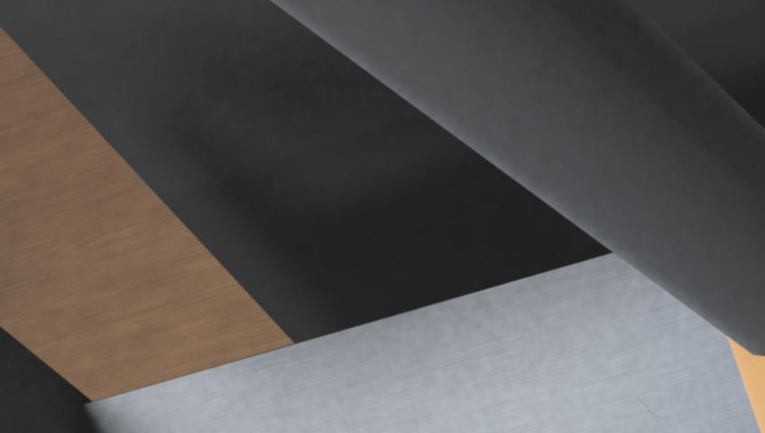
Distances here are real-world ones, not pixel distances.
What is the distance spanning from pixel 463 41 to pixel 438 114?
35 millimetres

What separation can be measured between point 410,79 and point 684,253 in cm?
12.0

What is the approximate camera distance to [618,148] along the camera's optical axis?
411 millimetres

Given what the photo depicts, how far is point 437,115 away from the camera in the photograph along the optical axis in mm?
401

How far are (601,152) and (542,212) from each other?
0.79m

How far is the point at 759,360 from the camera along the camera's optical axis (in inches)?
20.81

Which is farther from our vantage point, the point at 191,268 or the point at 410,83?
the point at 191,268

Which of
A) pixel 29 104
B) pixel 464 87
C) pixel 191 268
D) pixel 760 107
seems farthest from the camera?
pixel 29 104

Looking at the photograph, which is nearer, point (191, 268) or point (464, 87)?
point (464, 87)

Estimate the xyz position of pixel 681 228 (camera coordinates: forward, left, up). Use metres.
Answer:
(0.443, -0.088, -0.004)

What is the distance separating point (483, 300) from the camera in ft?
2.69

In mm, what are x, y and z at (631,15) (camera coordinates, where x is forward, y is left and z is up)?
(408, -67, 54)

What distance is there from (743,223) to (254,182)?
71.6 cm

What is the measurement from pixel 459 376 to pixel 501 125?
0.42 meters

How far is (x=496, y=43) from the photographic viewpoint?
0.37 m

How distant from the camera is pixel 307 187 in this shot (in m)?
1.15

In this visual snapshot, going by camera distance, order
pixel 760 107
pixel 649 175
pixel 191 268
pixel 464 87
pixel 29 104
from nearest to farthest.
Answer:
pixel 464 87
pixel 649 175
pixel 760 107
pixel 191 268
pixel 29 104

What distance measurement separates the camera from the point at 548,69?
1.258 feet

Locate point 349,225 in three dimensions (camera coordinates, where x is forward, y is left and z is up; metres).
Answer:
(1.193, 0.026, -0.007)

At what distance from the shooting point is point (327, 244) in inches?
47.69

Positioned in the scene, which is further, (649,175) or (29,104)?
(29,104)

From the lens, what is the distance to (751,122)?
1.505ft
